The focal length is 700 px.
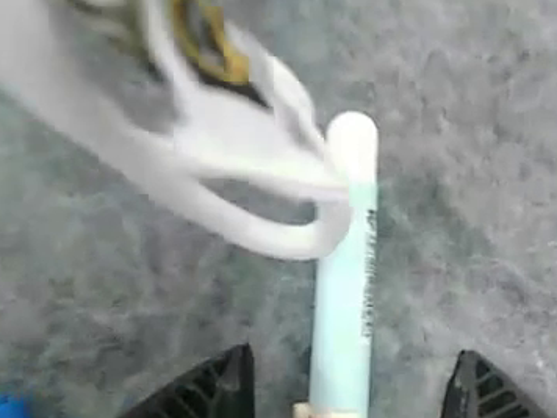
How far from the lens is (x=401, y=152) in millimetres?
166

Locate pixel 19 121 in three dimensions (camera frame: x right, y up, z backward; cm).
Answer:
(-5.8, 1.9, -16.4)

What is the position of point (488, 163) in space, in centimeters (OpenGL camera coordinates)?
(5.0, 1.1, -16.6)

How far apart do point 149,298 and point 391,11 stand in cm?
9.0

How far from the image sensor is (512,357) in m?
0.155

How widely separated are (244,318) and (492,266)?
58mm

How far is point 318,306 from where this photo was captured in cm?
15.1

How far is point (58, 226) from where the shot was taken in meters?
0.159

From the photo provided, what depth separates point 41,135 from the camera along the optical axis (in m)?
0.163

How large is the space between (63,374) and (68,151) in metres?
0.050

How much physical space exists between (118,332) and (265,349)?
32 millimetres

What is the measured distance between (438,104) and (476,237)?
0.033 metres

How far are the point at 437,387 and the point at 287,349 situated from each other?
3.4cm

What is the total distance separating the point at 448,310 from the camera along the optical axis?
0.515 feet

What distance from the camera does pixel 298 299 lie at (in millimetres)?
157

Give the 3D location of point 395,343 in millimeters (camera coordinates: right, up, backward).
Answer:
(26, -30, -155)

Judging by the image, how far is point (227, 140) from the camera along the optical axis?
4.05 inches

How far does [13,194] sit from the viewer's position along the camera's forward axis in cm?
16.0
